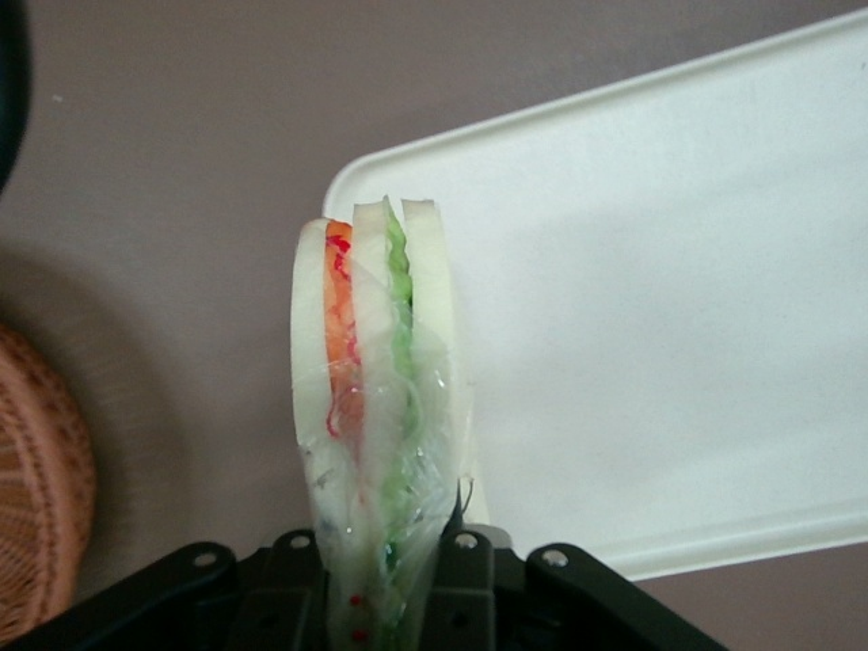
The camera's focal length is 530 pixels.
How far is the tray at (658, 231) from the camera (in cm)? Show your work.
Actual span: about 27.4 cm
Edges: (590, 93), (727, 561)
Span in the image = sqrt((727 - 590)^2 + (561 - 93)^2) = 488 px
Distance = focal length * actual span / span in the image = 530 * 27.4 / 488 = 29.8 cm
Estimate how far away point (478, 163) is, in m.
0.284
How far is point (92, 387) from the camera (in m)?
0.325
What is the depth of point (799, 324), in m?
0.280
